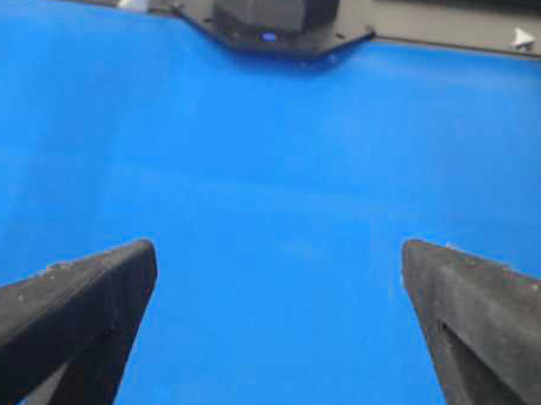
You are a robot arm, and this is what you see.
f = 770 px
> Along the viewing direction, how far away is pixel <428, 398>, in inches? Roughly is fine. Tell me briefly.
18 inches, roughly.
> how far between pixel <428, 398> and pixel <381, 282>
Use inches. Roughly is fine. Tell me briefly.
My estimate is 4 inches.
> Find which of pixel <54, 59> and pixel <381, 282> lies farther from the camera. Tell me briefly.
Pixel <54, 59>, by depth.
> What is the direct line distance between pixel <348, 374> and pixel <75, 138>, in inches? Roughly is fine. Tell me briefly.
Close to 11 inches.
> In this picture, how far from the camera is pixel <126, 171>, in inches? Roughly is fine. Tell me briefly.
Roughly 23 inches.
